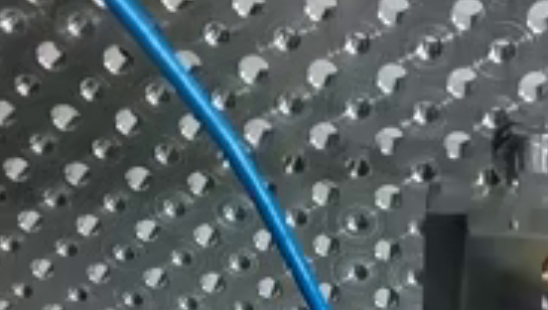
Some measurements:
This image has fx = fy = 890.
<question>What's the depth of the grey holder located at (543, 302) in this frame (mm)?</question>
<answer>~147 millimeters.</answer>
<question>Range to the surface at (338, 129) (mm)?</question>
<answer>~268 millimeters.</answer>
<question>Does the camera see the surface at (230, 180) at a greater distance than the surface at (1, 296)? (yes/no)</question>
<answer>No.</answer>
<question>Could you estimate how far the surface at (290, 99) is from the camera (mm)?</question>
<answer>~267 millimeters.</answer>
